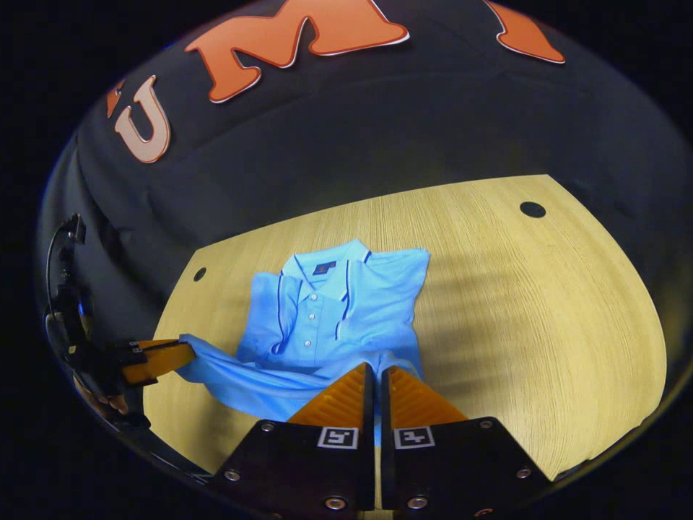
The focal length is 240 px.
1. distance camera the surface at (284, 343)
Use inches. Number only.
12
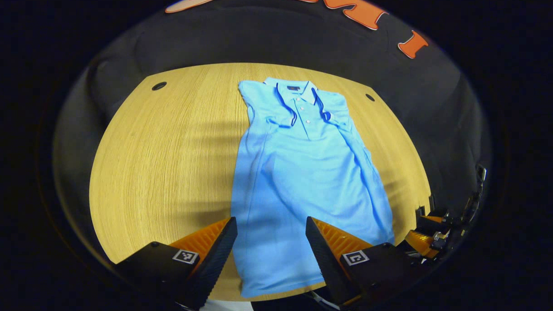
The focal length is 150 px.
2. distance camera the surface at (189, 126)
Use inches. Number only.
10
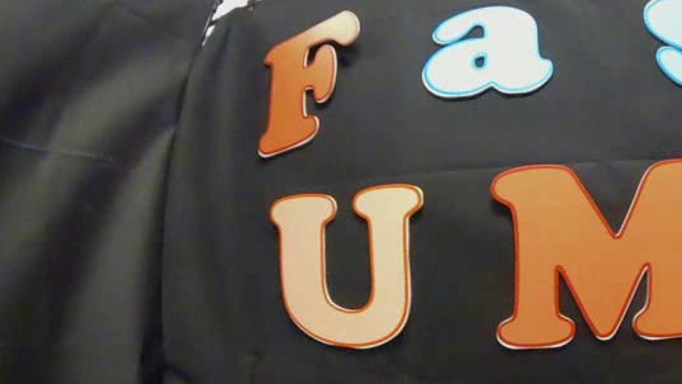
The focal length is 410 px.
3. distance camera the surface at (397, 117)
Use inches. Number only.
29
